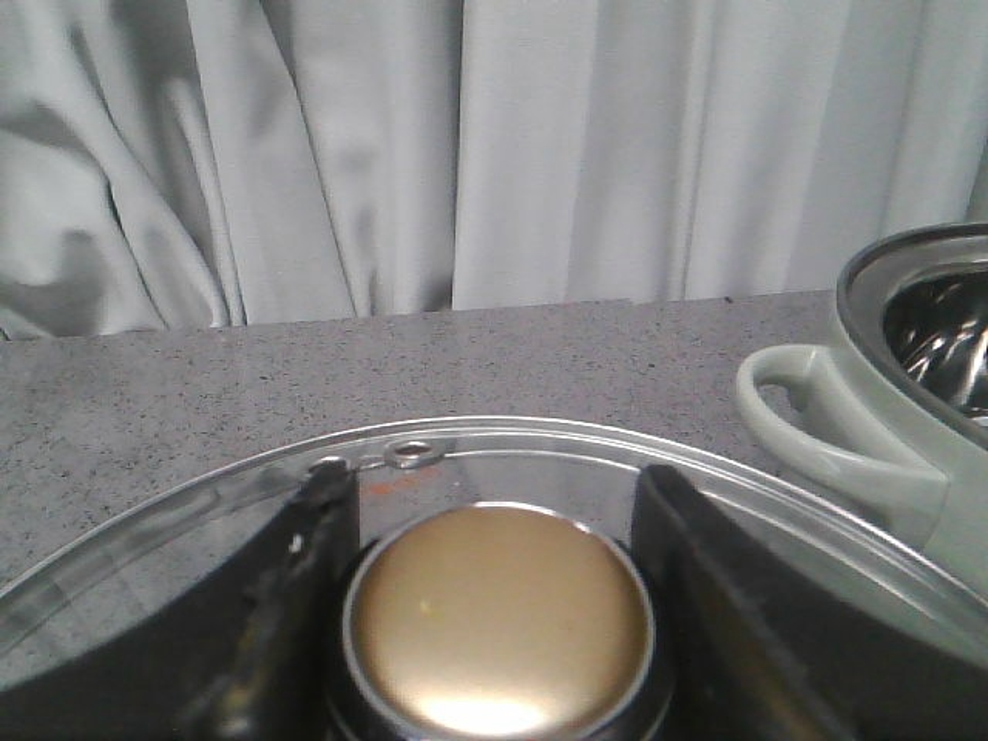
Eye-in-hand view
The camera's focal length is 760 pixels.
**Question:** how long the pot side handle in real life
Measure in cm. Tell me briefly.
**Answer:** Best guess, 7.2 cm.

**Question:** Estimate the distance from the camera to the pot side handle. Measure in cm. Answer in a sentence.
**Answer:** The pot side handle sits about 19.9 cm away.

